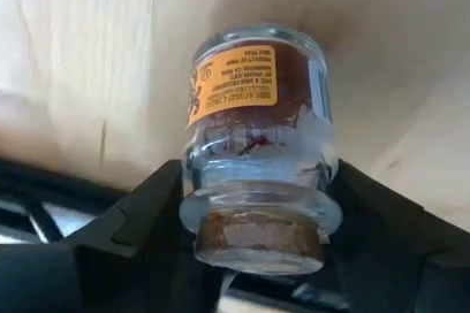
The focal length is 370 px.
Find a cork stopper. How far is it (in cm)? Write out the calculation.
Position in the image: (263, 242)
Endpoints: (197, 242), (319, 242)
Size in the image = 319 − 197 = 122 px
True size ≈ 2.6 cm
Distance = focal length × true size ÷ size in the image = 370 × 2.6 ÷ 122 = 7.9 cm
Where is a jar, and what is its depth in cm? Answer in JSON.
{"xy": [259, 212], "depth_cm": 7.7}
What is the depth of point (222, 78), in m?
0.09
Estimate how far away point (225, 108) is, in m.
0.09
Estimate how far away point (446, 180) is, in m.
0.15
